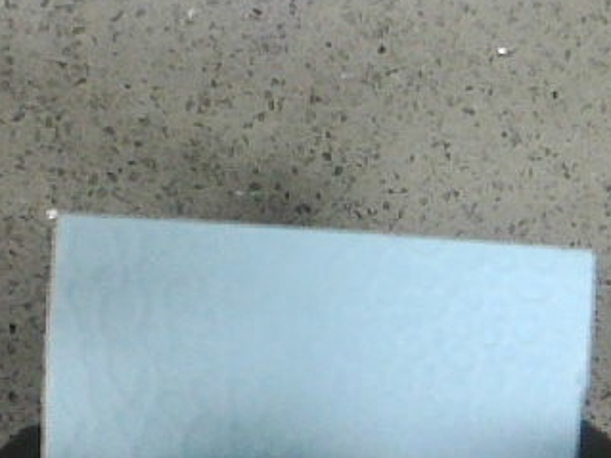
When the spot at <282, 50> and the spot at <4, 416> are compared by distance to the camera, the closer is the spot at <4, 416>.
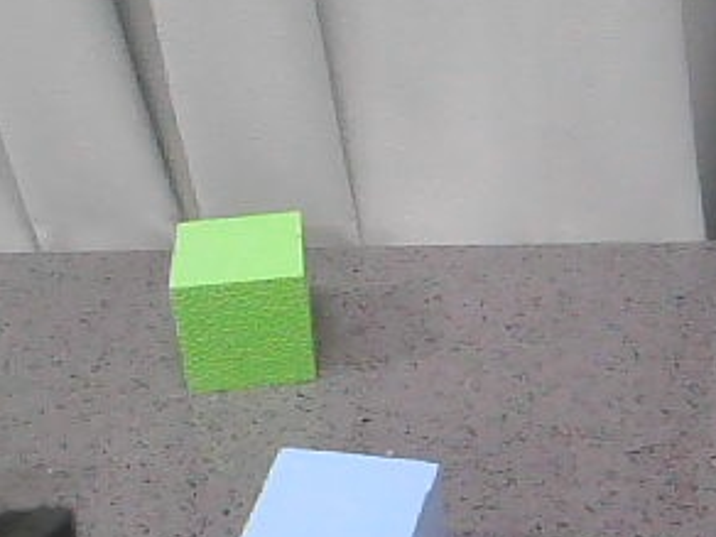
When the spot at <386, 25> and the spot at <114, 506> are compared by distance to the camera, the closer is the spot at <114, 506>.
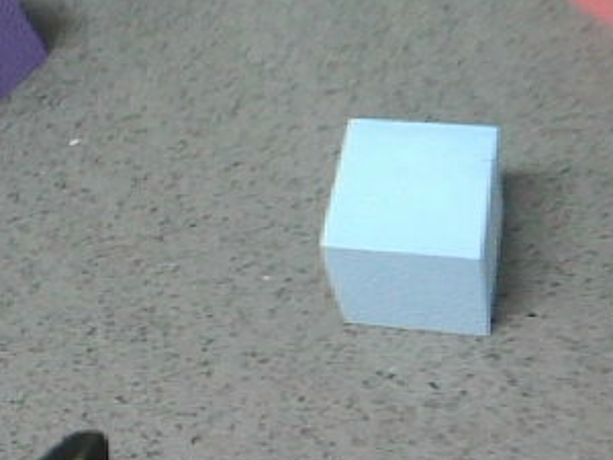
When the spot at <283, 180> and the spot at <39, 11> are compared by distance to the camera, the closer is the spot at <283, 180>.
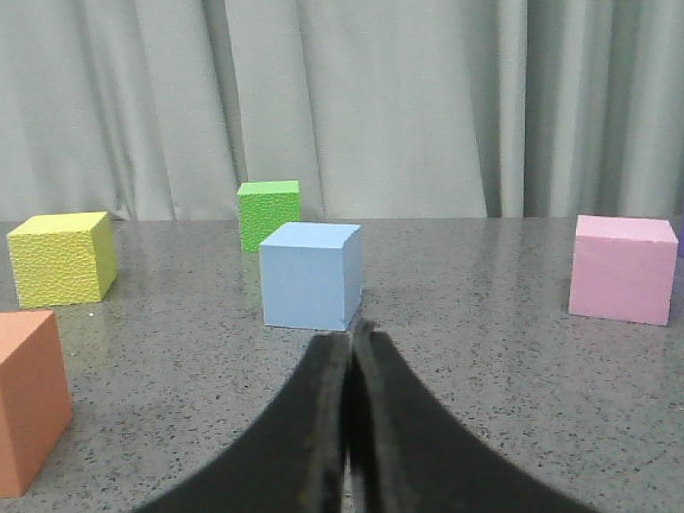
When the spot at <135, 500> and the spot at <468, 219> are compared by distance to the camera, the closer is the spot at <135, 500>.
